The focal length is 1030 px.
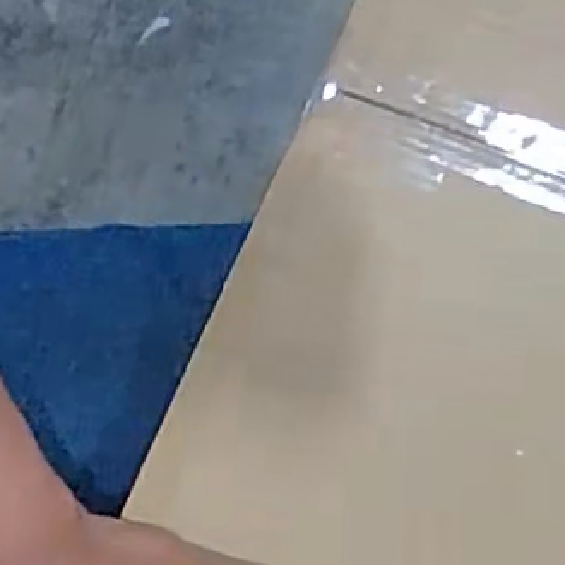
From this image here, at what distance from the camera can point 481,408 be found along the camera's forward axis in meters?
0.514

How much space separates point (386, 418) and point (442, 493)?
0.044m

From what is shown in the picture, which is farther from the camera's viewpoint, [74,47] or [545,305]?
[74,47]

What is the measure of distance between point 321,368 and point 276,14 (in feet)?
3.352

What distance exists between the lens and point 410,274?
20.73 inches

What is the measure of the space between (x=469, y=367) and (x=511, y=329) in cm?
2.9

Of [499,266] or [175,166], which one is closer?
[499,266]

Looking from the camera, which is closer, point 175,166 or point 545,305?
point 545,305

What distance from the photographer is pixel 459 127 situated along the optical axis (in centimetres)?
56.4

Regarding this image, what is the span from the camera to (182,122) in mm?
1397

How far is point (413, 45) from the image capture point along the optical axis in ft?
1.892

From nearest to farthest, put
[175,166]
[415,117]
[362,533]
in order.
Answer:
[362,533] → [415,117] → [175,166]

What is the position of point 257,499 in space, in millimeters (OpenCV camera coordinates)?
(-11, 102, 500)

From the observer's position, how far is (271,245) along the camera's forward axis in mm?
527

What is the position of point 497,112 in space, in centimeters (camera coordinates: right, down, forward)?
(12.1, -9.6, 56.9)

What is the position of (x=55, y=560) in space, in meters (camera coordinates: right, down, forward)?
(-0.096, 0.117, 0.451)

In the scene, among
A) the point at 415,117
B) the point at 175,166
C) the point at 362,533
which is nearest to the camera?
the point at 362,533

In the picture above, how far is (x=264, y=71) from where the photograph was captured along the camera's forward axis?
141.0 cm

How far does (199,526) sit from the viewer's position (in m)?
0.495

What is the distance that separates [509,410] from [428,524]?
6.8cm

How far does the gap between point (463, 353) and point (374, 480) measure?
0.250ft

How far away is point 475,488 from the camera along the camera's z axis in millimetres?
507

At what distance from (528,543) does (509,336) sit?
9.9 cm
